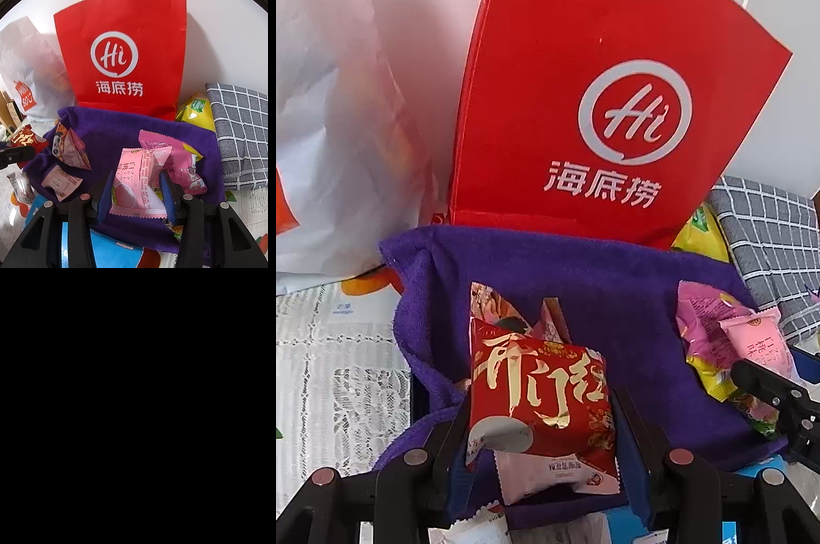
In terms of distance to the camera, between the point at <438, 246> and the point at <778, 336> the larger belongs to the point at <438, 246>.
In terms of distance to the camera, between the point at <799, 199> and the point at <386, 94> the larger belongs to the point at <799, 199>.
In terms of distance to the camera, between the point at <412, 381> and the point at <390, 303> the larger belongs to the point at <390, 303>.
